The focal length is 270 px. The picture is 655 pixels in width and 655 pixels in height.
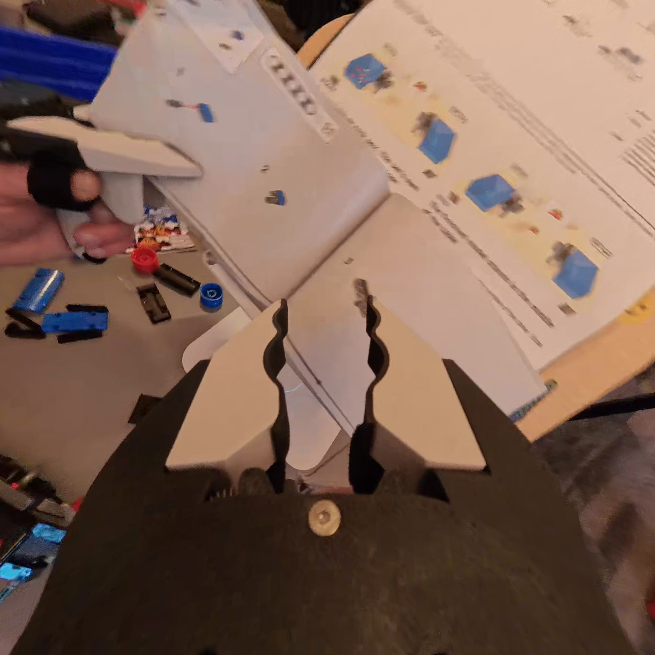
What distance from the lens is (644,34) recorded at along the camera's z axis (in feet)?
0.642

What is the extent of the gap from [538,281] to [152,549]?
9.19 inches

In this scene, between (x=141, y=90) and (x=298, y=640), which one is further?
(x=141, y=90)

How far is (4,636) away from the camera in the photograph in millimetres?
214

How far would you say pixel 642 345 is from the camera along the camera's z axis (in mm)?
182

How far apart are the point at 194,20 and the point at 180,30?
11 mm

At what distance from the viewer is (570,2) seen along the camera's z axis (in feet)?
0.660

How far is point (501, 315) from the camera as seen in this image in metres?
0.191

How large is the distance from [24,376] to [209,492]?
0.373 meters

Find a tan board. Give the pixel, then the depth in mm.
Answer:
[584,390], 190 mm

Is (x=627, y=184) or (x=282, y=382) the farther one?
(x=282, y=382)

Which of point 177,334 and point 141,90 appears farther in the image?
point 177,334

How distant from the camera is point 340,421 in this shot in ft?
0.635

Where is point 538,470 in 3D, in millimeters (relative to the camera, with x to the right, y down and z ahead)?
(47, 32, 61)

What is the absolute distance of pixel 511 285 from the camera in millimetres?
190

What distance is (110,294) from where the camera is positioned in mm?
354

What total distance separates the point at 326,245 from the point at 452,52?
0.553 ft

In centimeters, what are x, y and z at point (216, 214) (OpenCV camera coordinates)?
(-8.1, -8.2, 19.9)
